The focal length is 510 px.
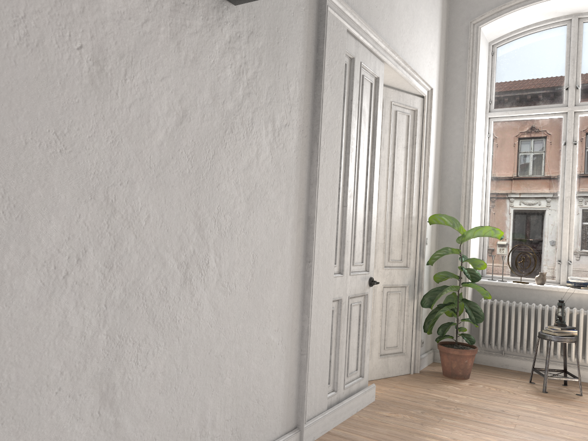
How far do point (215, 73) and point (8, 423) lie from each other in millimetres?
1646

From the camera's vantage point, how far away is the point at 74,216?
179cm

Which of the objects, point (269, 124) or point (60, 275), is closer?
point (60, 275)

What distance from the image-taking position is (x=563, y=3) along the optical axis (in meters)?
5.34

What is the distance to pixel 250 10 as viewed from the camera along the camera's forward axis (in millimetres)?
2623

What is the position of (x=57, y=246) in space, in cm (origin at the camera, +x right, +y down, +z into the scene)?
(-81, 7, 174)

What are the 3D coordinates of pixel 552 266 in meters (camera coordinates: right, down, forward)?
(2.85, 0.45, 5.62)

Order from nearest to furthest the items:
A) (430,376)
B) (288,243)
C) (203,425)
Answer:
(203,425), (288,243), (430,376)

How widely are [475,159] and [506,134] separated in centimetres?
65

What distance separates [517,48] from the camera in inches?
232

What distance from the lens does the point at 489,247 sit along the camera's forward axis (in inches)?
235

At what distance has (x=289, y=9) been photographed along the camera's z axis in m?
2.94

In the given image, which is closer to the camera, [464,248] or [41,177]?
[41,177]

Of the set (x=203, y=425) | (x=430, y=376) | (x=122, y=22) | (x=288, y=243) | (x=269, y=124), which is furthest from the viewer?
(x=430, y=376)

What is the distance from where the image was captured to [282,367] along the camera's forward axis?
301cm

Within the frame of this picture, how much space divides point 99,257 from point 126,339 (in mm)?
358

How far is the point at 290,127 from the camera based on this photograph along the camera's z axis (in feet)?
9.84

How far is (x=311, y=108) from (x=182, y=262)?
1434 mm

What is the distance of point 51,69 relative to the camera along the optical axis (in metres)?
1.70

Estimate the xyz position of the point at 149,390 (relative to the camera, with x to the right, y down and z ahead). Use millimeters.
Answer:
(-604, 688, 2120)

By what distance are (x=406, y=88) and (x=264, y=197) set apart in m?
2.79

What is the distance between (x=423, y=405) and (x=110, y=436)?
292 cm

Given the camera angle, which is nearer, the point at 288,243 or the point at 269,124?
the point at 269,124
